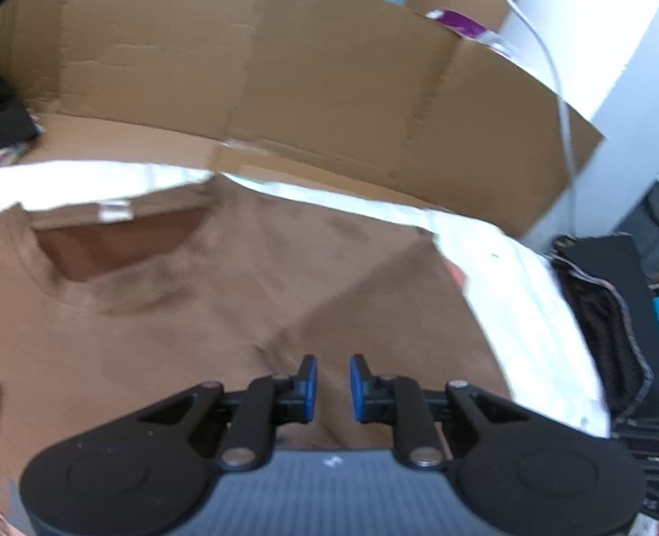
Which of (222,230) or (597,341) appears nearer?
(222,230)

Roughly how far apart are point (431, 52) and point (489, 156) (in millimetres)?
149

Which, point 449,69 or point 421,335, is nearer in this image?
point 421,335

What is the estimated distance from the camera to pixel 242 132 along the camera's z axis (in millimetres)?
347

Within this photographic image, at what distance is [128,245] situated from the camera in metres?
0.182

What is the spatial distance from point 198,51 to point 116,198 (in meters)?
0.205

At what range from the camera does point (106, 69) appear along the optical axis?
0.893 ft

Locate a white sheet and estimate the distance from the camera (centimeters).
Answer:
(522,293), 29.6 centimeters

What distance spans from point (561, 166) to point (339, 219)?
328 mm

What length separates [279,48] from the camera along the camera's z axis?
0.276 m

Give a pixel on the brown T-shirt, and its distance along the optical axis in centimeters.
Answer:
[232,311], 18.1 centimeters

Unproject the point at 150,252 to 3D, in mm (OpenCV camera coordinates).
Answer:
(-117, -11, 185)

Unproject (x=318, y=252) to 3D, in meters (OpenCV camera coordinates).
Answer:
(-0.008, -0.011, 0.230)

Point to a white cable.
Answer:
(564, 119)

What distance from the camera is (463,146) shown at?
338 millimetres

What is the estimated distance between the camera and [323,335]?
7.40 inches

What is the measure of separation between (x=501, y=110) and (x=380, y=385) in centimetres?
34.9

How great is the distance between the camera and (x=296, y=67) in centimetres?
29.2

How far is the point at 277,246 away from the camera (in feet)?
0.727
